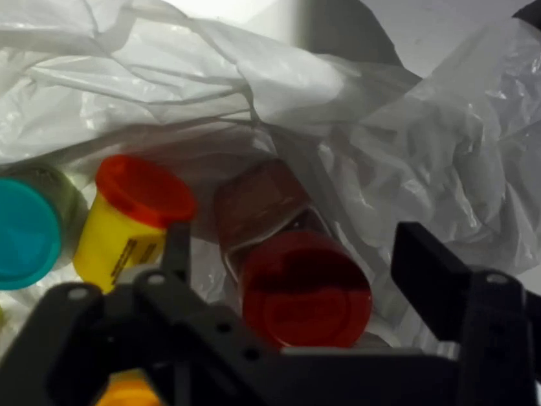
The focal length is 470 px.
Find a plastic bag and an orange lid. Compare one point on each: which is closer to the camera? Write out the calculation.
Plastic bag: pixel (70, 74), depth ≈ 17.7 cm
Orange lid: pixel (142, 190), depth ≈ 22.0 cm
Compare the depths: 17.7 < 22.0
Answer: plastic bag
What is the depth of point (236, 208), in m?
0.216
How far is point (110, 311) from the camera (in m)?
0.114
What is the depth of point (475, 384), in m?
0.077
